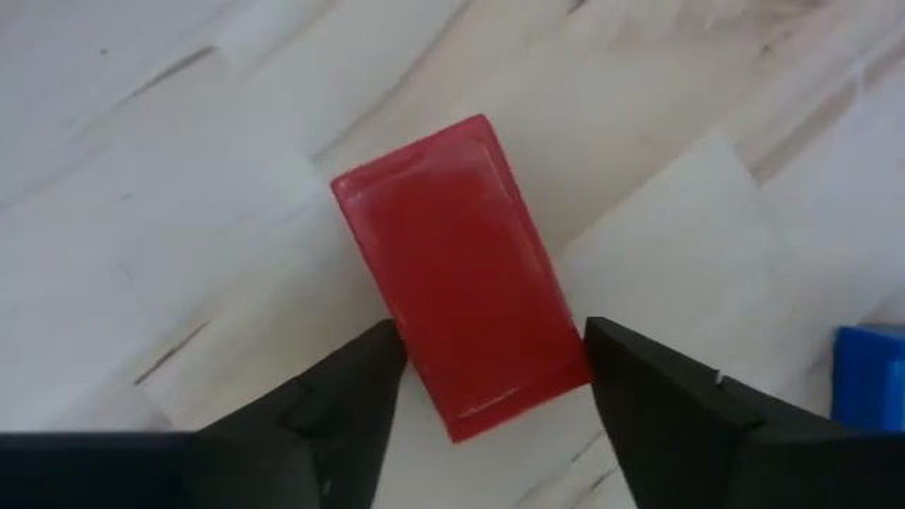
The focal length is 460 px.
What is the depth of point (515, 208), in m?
0.093
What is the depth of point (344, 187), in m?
0.089
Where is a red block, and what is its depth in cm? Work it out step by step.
Position in the image: (431, 204)
Edge pixels: (407, 148), (528, 408)
Apparent span = √((528 - 407)² + (408 - 148)²) = 287 px
Real span ≈ 6.0 cm
Distance from the camera = focal length · real span / apparent span = 460 · 6.0 / 287 = 9.6 cm
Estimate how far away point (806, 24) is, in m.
0.116
